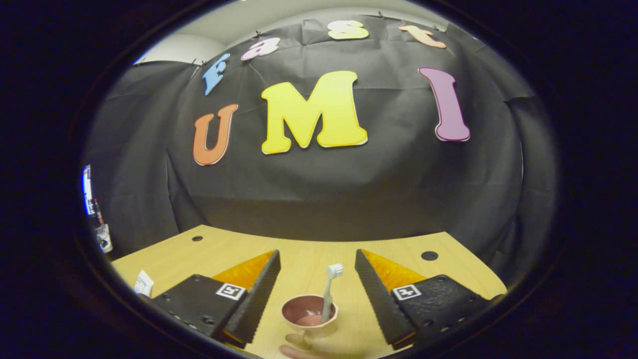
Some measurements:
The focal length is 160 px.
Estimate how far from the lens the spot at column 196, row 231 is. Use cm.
58.1
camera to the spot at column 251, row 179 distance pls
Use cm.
53.1
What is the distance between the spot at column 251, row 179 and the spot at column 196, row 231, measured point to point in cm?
47.1
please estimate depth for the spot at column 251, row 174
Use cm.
53.0
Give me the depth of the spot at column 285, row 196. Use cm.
51.5
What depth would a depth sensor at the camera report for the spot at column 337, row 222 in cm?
50.4
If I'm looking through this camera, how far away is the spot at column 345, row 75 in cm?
42.4
